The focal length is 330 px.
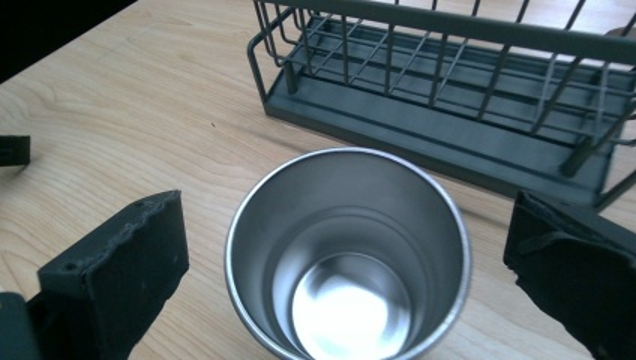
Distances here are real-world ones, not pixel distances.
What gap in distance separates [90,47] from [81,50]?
10 millimetres

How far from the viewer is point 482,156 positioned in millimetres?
200

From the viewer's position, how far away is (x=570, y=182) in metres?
0.18

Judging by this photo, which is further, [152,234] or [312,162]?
[312,162]

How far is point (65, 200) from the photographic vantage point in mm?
241

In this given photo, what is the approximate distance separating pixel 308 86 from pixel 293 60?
1.03 inches

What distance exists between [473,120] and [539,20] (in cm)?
19.0

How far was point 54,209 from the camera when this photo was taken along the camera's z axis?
0.24 metres

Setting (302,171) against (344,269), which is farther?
(344,269)

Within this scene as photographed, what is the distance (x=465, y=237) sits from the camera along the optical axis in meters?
0.10

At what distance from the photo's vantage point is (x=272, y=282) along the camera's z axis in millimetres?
143

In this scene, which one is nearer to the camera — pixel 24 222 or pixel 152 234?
pixel 152 234

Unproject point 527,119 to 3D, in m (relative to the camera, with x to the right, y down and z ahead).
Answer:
(0.129, -0.037, 0.199)

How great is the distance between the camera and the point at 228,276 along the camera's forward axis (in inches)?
3.97

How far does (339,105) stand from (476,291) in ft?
0.49

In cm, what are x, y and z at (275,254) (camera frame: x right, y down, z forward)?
(-1.9, 3.3, 14.4)

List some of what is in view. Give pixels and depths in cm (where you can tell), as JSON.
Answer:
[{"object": "wire basket", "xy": [450, 83]}, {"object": "shiny steel cup", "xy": [348, 254], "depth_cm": 16.9}]

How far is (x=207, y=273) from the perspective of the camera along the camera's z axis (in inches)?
7.61
